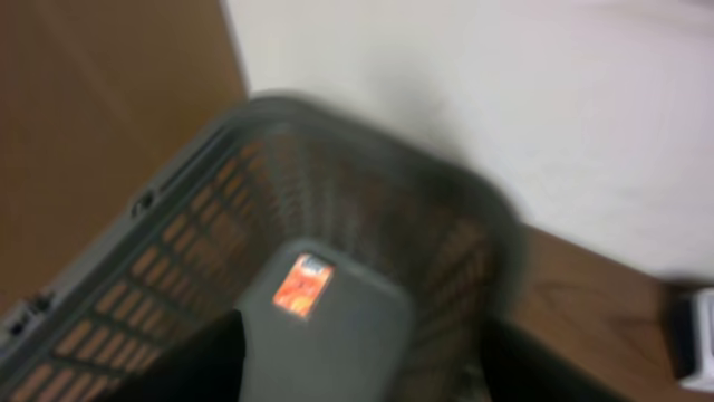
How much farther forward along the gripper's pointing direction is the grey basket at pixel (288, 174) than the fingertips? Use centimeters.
Estimated 30.8 centimeters.
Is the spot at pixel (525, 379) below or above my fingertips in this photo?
In the photo, the spot at pixel (525, 379) is below the fingertips.
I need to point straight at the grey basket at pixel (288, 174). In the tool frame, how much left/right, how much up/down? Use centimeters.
Go 8.0 centimeters left and 8.1 centimeters down.
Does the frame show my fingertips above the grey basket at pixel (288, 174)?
No.
